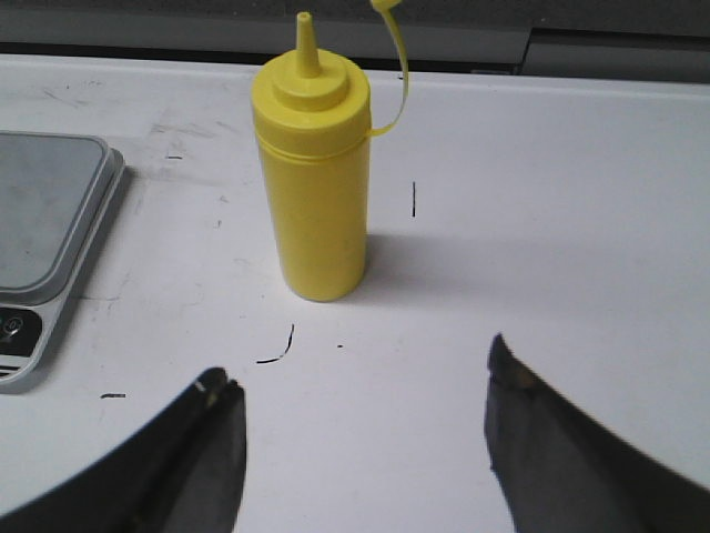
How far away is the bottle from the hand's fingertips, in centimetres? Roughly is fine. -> 18 cm
